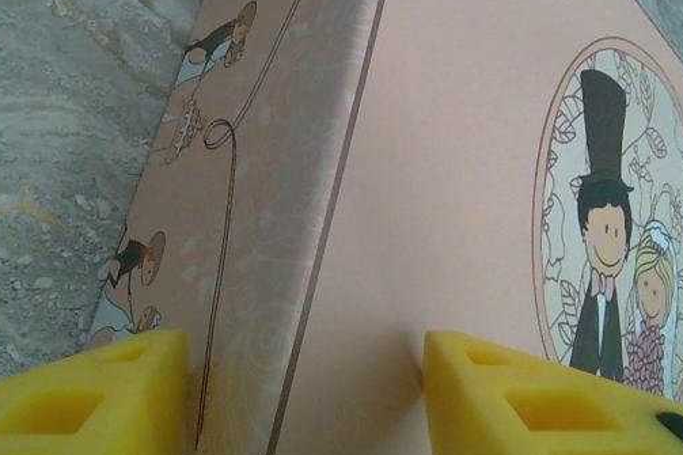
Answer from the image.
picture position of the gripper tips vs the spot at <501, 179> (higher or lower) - lower
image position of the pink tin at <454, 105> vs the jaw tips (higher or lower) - higher
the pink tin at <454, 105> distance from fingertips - 0.055 m
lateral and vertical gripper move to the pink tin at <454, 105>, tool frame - 0.030 m right, then 0.036 m up
